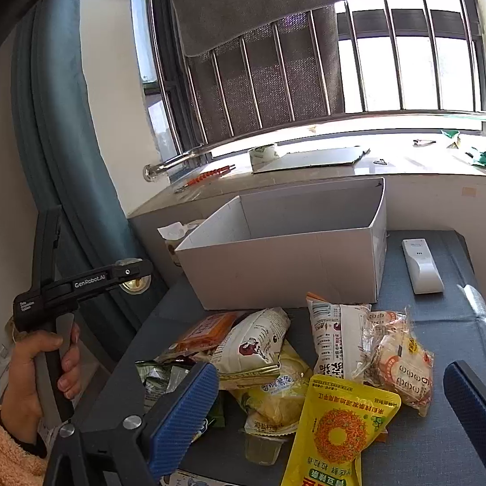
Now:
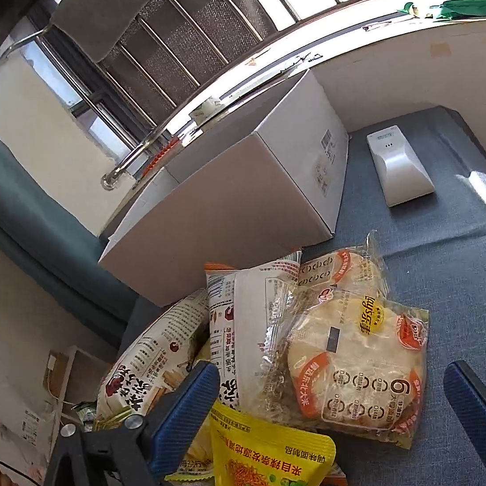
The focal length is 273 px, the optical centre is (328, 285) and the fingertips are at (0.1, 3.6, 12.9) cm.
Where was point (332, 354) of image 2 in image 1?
[399, 357]
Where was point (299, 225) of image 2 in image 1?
[363, 289]
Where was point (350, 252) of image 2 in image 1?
[395, 314]
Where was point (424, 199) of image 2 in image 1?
[436, 294]
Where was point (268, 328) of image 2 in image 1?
[363, 339]
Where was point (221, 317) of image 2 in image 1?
[330, 327]
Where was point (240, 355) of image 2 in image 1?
[346, 350]
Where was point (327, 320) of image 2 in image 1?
[396, 341]
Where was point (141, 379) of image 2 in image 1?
[262, 352]
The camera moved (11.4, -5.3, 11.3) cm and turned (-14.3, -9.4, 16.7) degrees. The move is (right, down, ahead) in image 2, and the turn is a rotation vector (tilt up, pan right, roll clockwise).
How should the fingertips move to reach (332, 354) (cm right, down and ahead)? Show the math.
Same point in image 1: (399, 357)
Lens distortion: small
Corrected for the turn = (399, 357) rotated by (14.3, 9.4, -16.7) degrees = (455, 260)
Disparity in x = 455 - 332 = 123 px
Pixels from centre = 455 - 328 = 127 px
Depth = (focal length * move right - pixels from centre * move ahead) / disparity = (273 * 11.4 - 127 * 11.3) / 123 = (3112.2 - 1435.1) / 123 = 1677.1 / 123 = 13.6 cm
Right of the camera = (x - centre x) * depth / focal length = (332 - 328) * 13.6 / 273 = 0.2 cm
Down from the camera = (y - centre y) * depth / focal length = (354 - 285) * 13.6 / 273 = 3.4 cm
From the fingertips = (right, down, depth) - fingertips = (0.2, 3.4, 13.6) - (0.1, 3.6, 12.9) = (0.1, -0.2, 0.7) cm
Between the fingers? maybe
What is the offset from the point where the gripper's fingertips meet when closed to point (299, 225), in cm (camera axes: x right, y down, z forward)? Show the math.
Same point in image 1: (363, 289)
Lens distortion: small
Corrected for the turn = (363, 289) rotated by (14.3, 9.4, -16.7) degrees = (401, 201)
Disparity in x = 401 - 299 = 102 px
Pixels from centre = 401 - 328 = 73 px
Depth = (focal length * move right - pixels from centre * move ahead) / disparity = (273 * 11.4 - 73 * 11.3) / 102 = (3112.2 - 824.9) / 102 = 2287.3 / 102 = 22.4 cm
Right of the camera ≈ -2.4 cm
Down from the camera ≈ -5.1 cm
From the fingertips = (right, down, depth) - fingertips = (-2.4, -5.1, 22.4) - (0.1, 3.6, 12.9) = (-2.5, -8.7, 9.5) cm
Between the fingers? no
